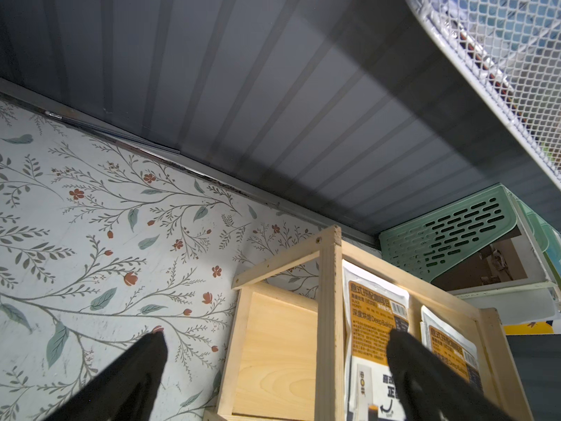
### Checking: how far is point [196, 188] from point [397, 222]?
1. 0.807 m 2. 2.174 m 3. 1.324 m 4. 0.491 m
4

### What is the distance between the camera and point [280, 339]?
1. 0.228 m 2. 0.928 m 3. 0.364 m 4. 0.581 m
3

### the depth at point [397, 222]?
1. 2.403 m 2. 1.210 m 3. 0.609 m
3

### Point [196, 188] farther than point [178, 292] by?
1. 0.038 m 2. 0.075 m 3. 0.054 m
2

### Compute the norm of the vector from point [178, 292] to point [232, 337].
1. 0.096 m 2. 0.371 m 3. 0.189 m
1

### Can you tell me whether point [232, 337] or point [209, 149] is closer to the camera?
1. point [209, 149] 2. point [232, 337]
2

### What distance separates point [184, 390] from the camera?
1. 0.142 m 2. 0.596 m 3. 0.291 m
3

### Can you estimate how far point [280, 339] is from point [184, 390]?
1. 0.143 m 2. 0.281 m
1

